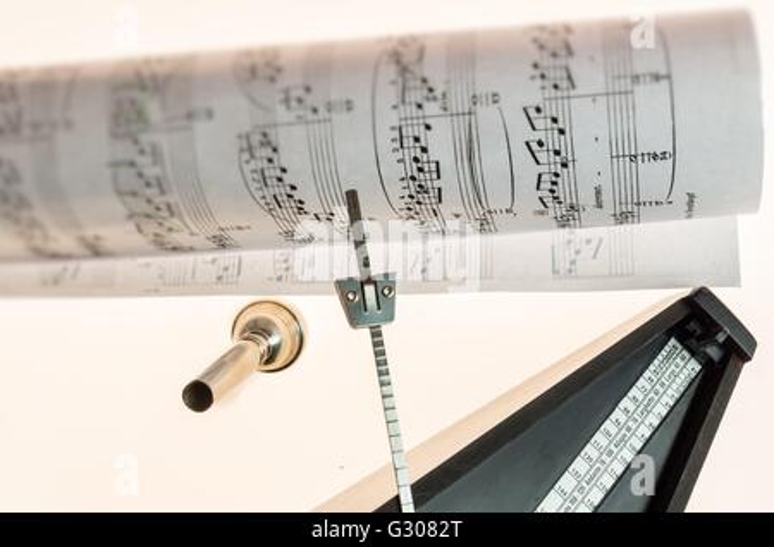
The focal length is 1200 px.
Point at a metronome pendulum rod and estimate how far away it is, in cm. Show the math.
Location: (377, 313)
Opposite edges: (350, 193), (408, 510)
Size in the image = √((408 - 350)² + (510 - 193)²) = 322 px
Actual size ≈ 13.0 cm
Distance = focal length × actual size / size in the image = 1200 × 13.0 / 322 = 48.4 cm
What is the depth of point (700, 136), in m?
0.483
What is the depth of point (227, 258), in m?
0.555
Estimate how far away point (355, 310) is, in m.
0.486
